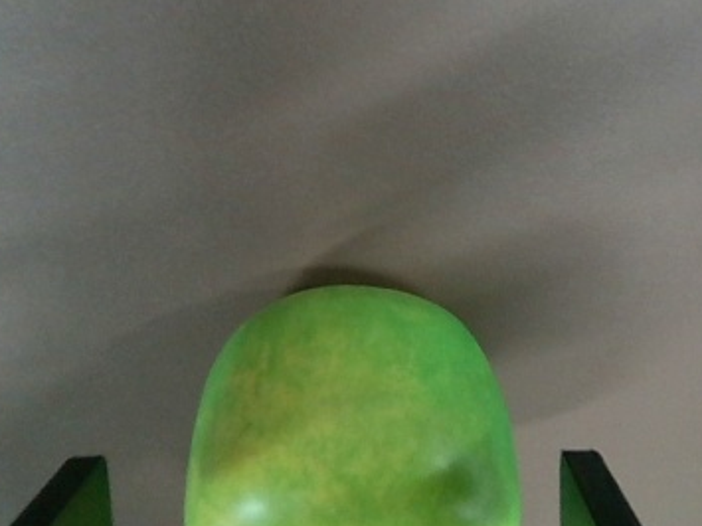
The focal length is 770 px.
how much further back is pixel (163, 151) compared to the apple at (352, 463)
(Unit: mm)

26

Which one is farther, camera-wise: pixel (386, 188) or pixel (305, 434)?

pixel (386, 188)

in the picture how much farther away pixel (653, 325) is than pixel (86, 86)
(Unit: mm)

41

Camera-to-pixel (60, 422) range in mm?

230

